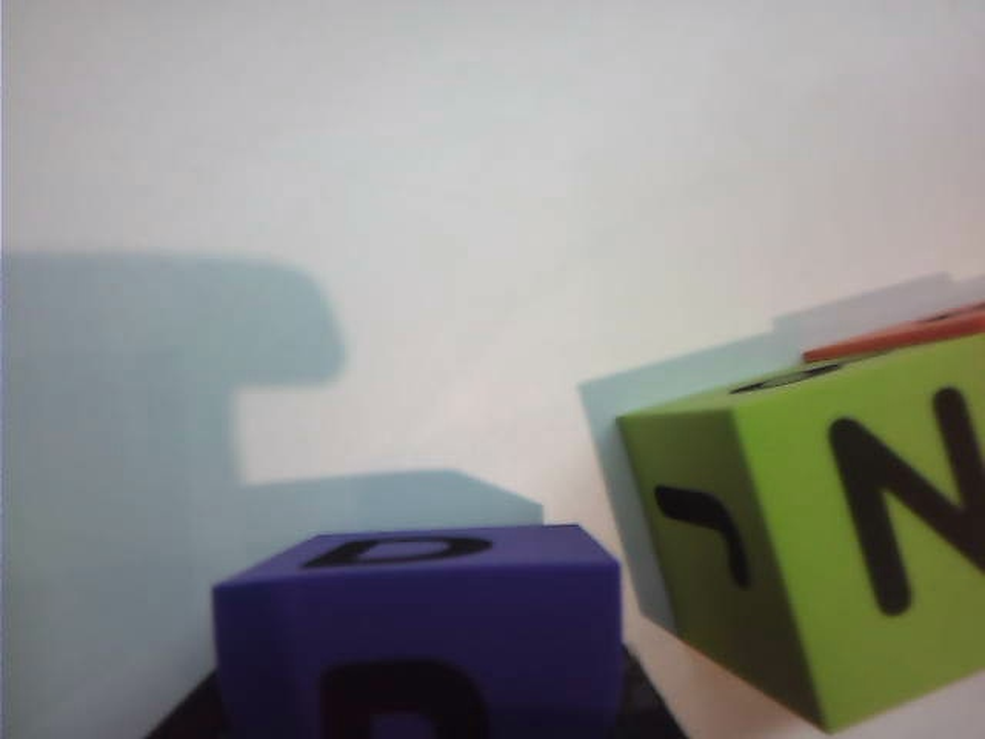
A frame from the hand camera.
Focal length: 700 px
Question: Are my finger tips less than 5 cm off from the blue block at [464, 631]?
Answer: yes

